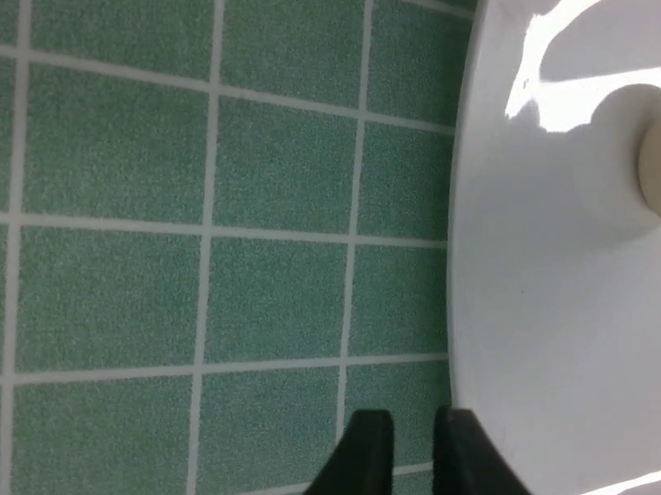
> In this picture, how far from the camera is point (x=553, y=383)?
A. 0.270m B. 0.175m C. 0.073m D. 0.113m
A
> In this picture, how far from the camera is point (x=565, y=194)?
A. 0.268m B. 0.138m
A
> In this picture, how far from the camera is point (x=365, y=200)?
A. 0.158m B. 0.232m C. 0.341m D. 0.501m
B
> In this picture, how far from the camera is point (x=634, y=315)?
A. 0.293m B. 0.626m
A
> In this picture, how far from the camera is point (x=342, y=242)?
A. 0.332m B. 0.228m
B
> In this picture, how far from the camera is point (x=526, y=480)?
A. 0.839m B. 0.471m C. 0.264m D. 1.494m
C
